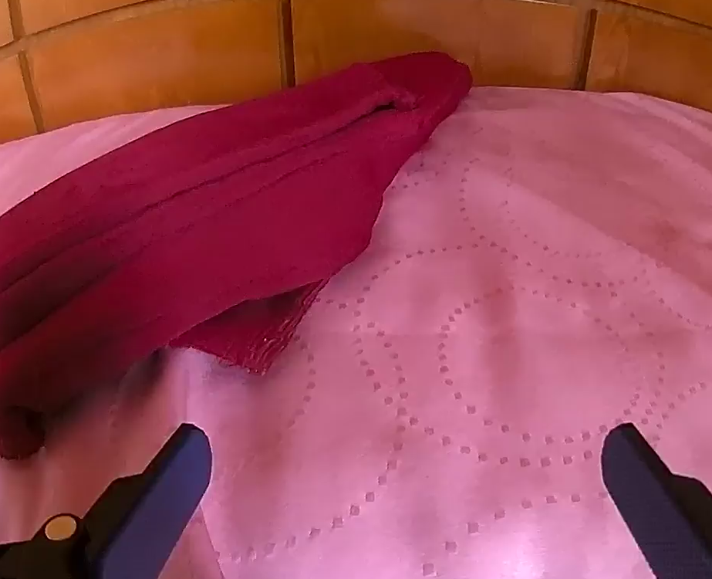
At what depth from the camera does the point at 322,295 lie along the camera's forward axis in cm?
25.6

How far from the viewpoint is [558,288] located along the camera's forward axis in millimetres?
252

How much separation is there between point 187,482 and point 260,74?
570 mm

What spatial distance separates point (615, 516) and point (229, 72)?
609 mm

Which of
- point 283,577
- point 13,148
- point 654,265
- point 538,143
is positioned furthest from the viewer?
point 13,148

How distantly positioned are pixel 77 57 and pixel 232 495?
2.070ft

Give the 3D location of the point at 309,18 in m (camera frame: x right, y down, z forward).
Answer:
(-0.064, -0.330, 0.515)

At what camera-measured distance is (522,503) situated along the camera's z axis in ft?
0.533

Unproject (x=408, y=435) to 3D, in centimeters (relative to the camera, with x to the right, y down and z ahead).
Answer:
(2.1, 6.0, 19.0)

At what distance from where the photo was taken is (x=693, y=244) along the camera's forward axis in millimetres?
283

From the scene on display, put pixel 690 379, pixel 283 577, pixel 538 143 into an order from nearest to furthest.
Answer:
pixel 283 577, pixel 690 379, pixel 538 143

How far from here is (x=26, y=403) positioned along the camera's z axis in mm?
181

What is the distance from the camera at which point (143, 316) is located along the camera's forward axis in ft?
0.700

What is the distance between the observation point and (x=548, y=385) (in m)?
0.203

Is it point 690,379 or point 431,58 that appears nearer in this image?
point 690,379

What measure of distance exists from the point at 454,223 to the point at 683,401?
0.584ft

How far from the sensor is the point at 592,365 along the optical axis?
20.9 cm

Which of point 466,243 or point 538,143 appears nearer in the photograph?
point 466,243

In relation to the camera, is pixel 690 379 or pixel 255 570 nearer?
pixel 255 570

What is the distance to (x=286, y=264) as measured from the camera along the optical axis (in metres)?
0.248

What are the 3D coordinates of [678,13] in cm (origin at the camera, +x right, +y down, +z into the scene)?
(43.3, -39.0, 46.5)

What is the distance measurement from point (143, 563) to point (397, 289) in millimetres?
202

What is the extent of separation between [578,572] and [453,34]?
575 mm
